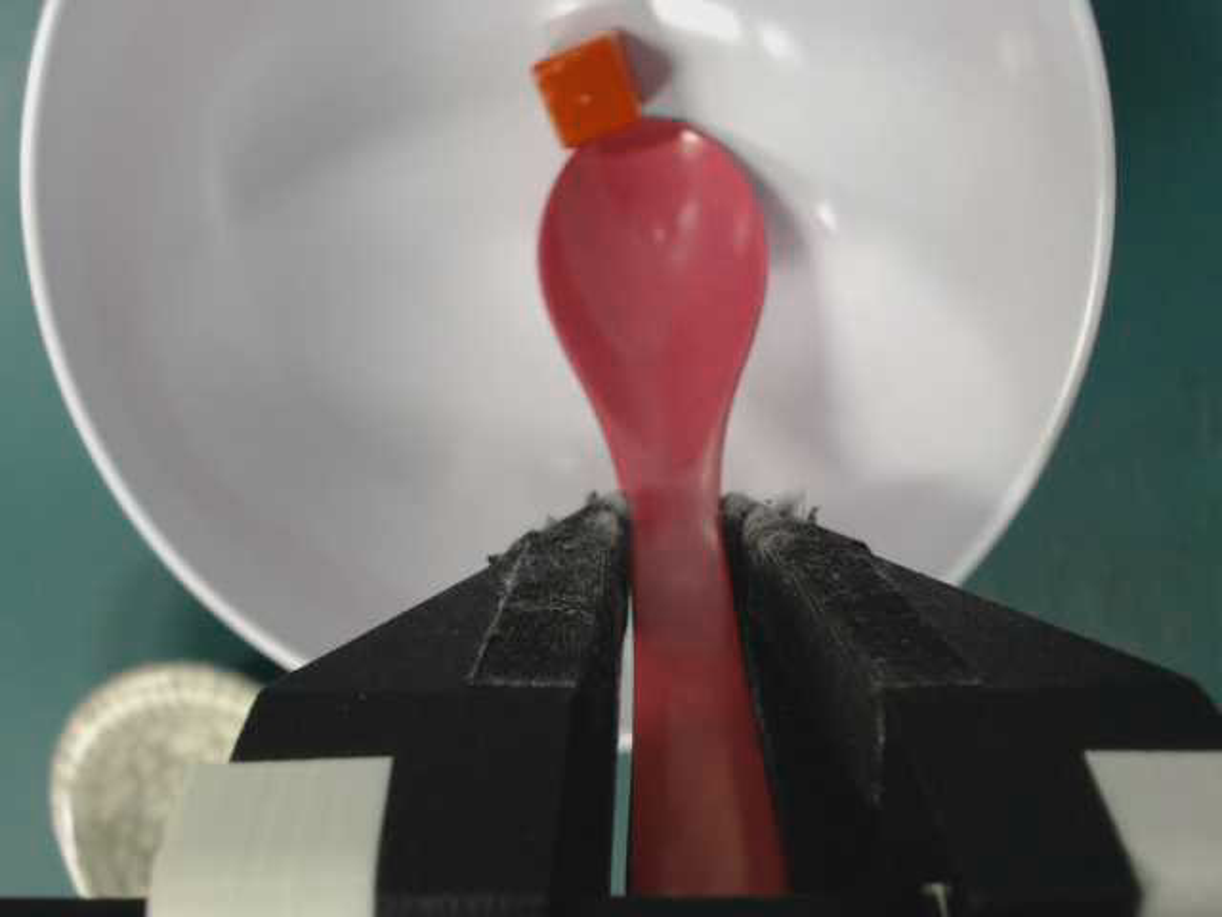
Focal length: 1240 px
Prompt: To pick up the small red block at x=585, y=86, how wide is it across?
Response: 1.5 cm

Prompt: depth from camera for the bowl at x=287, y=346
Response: 21.5 cm

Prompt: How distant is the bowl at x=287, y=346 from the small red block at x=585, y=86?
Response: 6.8 cm

